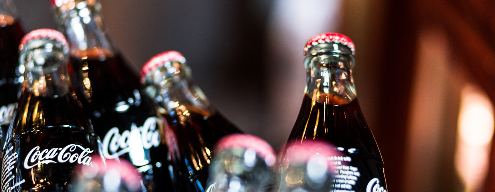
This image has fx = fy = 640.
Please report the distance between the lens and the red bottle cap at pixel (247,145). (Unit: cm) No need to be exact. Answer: Around 34cm.
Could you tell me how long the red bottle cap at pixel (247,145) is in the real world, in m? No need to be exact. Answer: I'd put the red bottle cap at pixel (247,145) at 0.03m.
